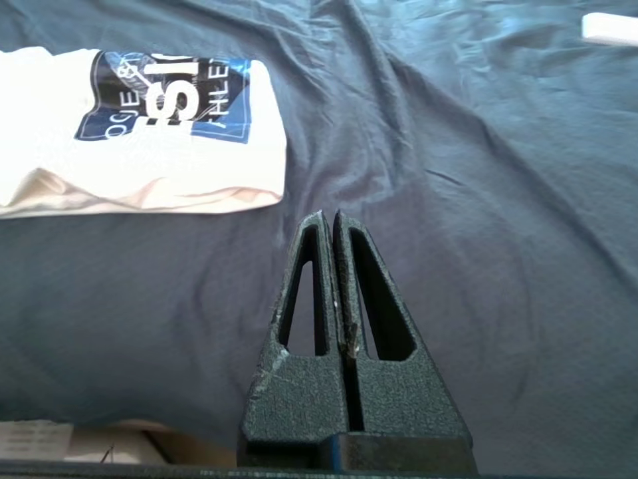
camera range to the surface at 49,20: 0.509 metres
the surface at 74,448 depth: 0.509 metres
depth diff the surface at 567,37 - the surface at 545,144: 0.137 metres
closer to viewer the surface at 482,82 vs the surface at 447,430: the surface at 447,430
